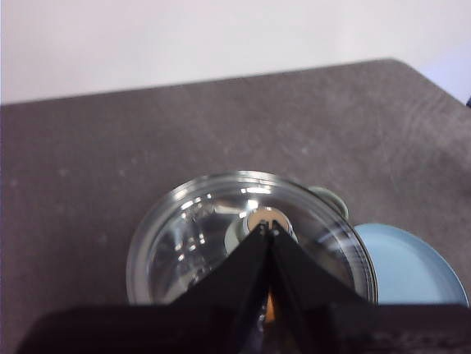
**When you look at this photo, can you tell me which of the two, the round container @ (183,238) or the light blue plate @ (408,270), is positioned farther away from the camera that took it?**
the light blue plate

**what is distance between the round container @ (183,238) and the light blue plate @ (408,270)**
35.6 centimeters

